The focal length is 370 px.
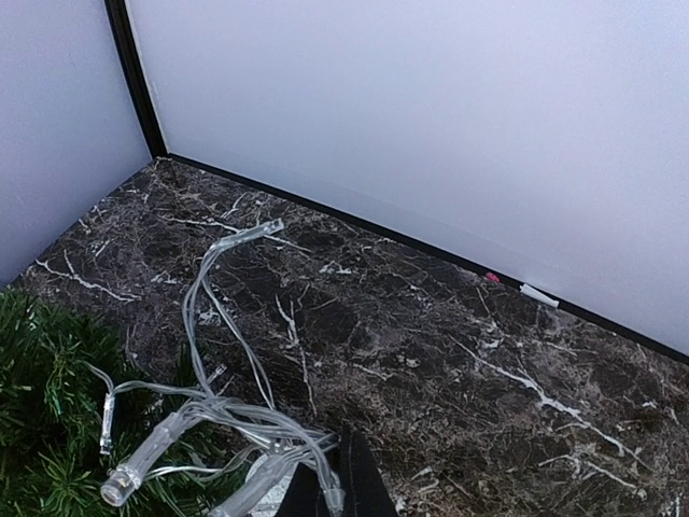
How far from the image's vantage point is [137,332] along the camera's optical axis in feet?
1.443

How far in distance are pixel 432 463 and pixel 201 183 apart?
59.0 cm

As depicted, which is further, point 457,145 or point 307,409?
point 457,145

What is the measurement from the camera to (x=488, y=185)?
439 millimetres

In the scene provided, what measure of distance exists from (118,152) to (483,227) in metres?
0.730

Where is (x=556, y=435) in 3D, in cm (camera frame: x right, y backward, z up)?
(25.3, -33.6, -20.1)

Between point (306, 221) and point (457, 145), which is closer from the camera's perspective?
point (457, 145)

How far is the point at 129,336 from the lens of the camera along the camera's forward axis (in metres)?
0.436

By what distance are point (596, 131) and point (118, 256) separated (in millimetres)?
686

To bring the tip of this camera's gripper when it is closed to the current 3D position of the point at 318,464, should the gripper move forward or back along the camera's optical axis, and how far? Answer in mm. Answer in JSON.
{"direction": "back", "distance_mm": 18}

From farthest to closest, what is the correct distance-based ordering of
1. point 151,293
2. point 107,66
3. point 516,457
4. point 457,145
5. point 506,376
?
point 107,66, point 151,293, point 457,145, point 506,376, point 516,457

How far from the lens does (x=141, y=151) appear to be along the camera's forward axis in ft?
2.429

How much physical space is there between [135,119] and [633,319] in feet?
3.302

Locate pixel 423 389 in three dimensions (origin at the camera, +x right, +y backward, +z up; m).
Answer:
(0.100, -0.390, -0.146)

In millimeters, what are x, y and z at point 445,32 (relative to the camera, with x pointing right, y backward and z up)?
(121, -338, 247)

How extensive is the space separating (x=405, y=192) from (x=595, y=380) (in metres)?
0.373

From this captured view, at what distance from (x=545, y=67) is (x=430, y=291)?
1.024 ft

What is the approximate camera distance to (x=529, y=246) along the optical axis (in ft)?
1.516

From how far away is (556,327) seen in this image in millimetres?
430

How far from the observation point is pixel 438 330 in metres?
0.440

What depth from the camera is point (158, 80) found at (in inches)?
24.49

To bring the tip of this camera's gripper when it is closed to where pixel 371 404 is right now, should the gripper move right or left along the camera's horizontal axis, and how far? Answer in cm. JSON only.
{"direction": "right", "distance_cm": 4.1}

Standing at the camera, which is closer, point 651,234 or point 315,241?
point 651,234

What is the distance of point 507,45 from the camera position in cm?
31.2

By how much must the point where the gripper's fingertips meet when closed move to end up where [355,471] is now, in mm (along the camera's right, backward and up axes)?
(4, 22, 6)

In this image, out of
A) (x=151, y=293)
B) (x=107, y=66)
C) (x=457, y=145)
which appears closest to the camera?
(x=457, y=145)

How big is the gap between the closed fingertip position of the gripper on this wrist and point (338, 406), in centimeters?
30.6
